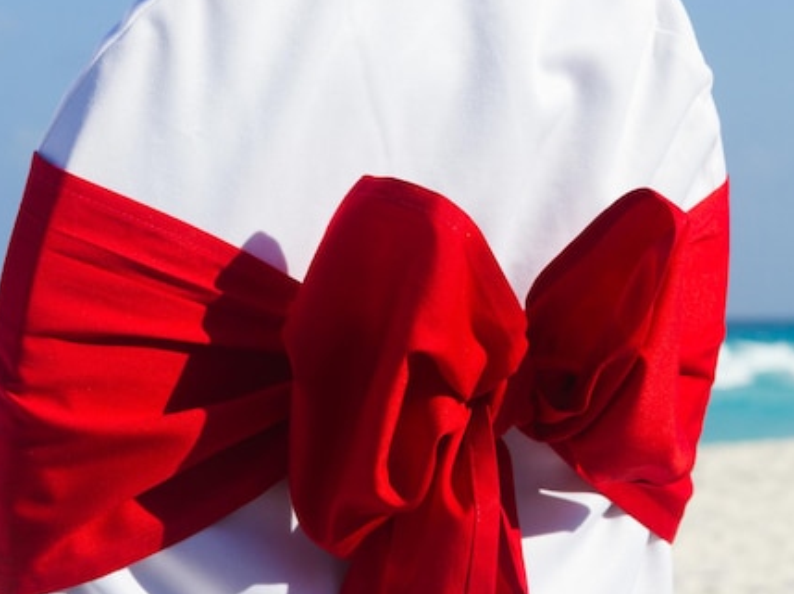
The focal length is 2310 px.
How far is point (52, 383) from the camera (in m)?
1.247
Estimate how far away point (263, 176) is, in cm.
125.5
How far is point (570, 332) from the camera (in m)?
1.268
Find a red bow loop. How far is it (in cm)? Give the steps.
Location: (630, 350)
Edge pixels: (611, 498), (652, 191)
Size in pixels = sqrt((652 - 611)^2 + (498 - 191)^2) = 310 px
True size: about 17.0 cm
Distance = focal length * true size / size in pixels = 2310 * 17.0 / 310 = 126.7 cm
